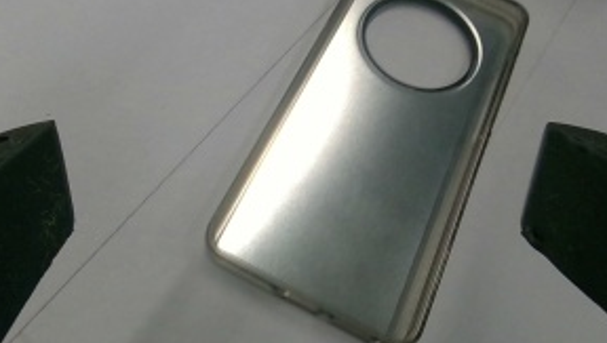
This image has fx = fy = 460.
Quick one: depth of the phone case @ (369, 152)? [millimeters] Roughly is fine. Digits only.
187
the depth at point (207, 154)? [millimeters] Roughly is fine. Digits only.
175
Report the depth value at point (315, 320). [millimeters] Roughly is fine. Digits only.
156
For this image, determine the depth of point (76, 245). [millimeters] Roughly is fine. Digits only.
152
